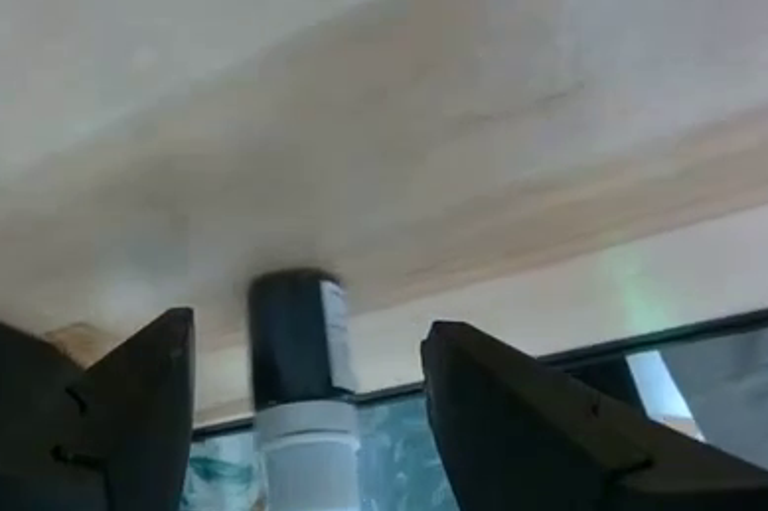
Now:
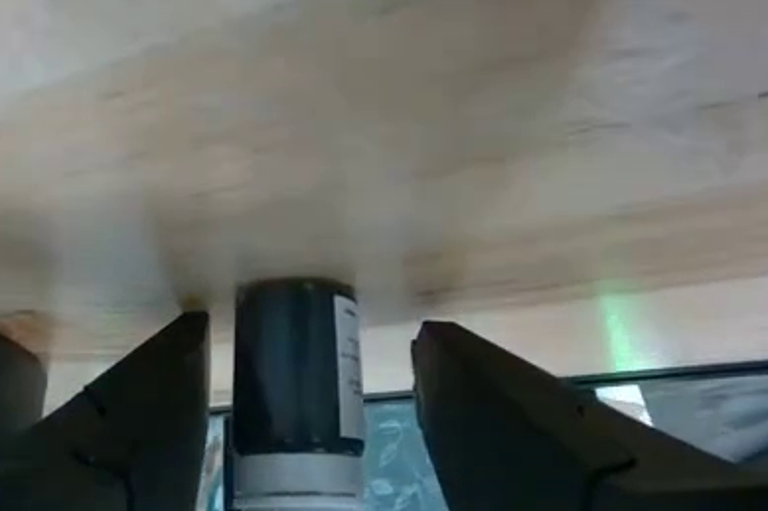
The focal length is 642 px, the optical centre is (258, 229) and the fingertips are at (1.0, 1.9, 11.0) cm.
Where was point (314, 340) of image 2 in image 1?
[307, 317]
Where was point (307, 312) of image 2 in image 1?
[300, 297]
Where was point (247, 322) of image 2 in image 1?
[259, 309]
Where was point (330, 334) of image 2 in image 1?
[320, 312]
